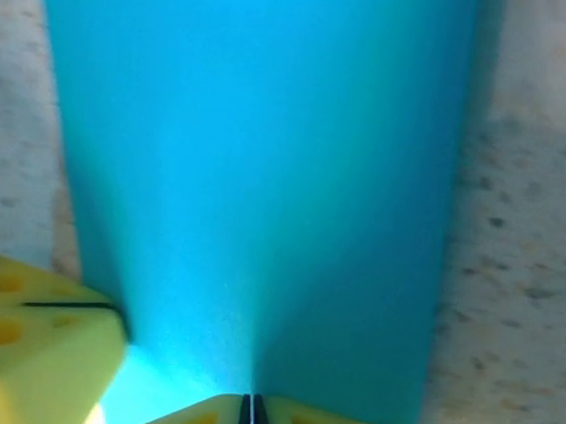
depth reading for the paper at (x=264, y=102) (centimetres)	9
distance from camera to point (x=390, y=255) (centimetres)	8
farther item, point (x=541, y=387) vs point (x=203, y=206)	point (x=203, y=206)
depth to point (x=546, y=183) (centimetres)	7
